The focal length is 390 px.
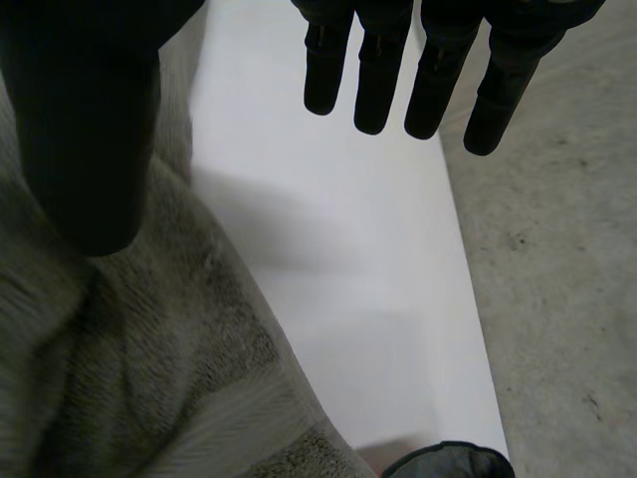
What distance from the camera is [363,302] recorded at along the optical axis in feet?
1.139

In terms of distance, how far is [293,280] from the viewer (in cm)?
29.8

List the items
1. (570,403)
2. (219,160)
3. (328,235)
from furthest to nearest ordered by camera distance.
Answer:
(570,403)
(328,235)
(219,160)

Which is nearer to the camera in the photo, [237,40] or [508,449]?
[237,40]

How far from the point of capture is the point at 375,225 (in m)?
0.387

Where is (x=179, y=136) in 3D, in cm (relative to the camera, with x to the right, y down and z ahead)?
(-8.5, -6.2, 24.7)

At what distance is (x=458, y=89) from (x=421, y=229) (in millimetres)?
278

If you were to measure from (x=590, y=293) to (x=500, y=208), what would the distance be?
152 mm

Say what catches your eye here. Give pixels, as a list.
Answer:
- towel [129, 368]

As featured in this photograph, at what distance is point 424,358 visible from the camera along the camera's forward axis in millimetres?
400

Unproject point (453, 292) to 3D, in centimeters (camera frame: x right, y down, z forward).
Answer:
(17.5, 7.2, 49.7)

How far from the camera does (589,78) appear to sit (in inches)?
19.11

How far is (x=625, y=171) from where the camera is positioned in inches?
17.83

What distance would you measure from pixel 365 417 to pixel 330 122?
0.260m

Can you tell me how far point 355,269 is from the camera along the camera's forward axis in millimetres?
351

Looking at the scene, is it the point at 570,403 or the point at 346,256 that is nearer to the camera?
the point at 346,256

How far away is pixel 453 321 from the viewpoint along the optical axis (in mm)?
476

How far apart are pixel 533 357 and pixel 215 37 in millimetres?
515
